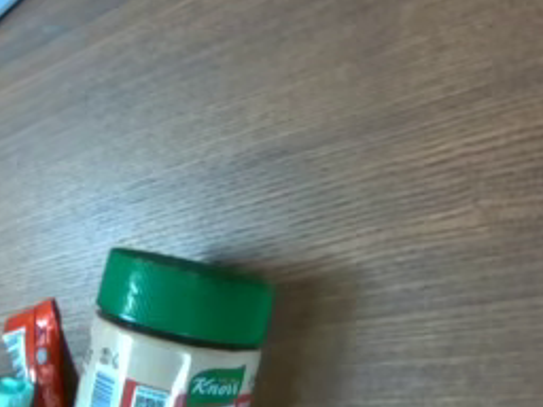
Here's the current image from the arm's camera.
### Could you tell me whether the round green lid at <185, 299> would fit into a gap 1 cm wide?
Nope

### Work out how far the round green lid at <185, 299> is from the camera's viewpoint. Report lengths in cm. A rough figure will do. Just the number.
24

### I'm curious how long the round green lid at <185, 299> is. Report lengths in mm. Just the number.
63

